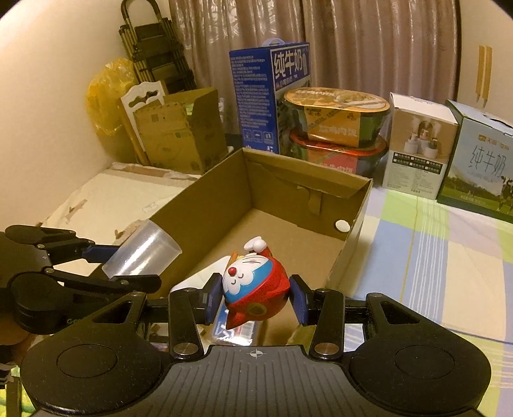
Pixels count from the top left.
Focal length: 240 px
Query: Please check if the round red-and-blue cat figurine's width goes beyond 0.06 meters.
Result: no
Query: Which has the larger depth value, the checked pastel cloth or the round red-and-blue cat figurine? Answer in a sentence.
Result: The checked pastel cloth is further.
